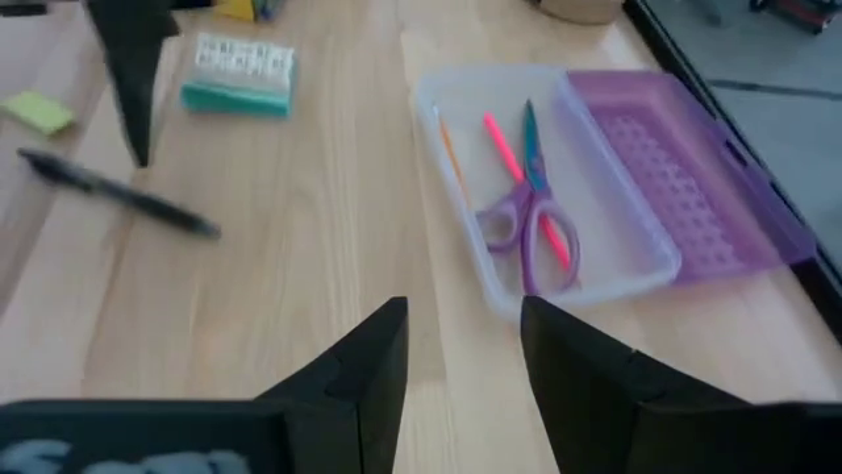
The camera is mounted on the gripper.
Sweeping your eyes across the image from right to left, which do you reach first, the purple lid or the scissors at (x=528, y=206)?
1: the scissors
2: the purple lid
2
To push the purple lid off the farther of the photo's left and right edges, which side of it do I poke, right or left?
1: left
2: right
2
